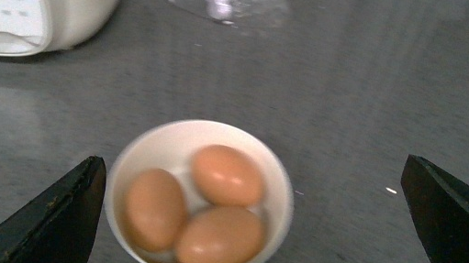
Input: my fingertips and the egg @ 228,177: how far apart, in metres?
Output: Estimated at 0.158 m.
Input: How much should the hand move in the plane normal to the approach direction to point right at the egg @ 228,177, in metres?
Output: The in-plane displacement from the gripper axis to the egg @ 228,177 amounts to 0.001 m to the left and 0.112 m down.
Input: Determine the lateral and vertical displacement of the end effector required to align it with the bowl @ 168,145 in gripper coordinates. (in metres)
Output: Shift 0.045 m to the left and 0.107 m down.
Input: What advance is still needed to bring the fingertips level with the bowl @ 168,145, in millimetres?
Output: The bowl @ 168,145: 139 mm.
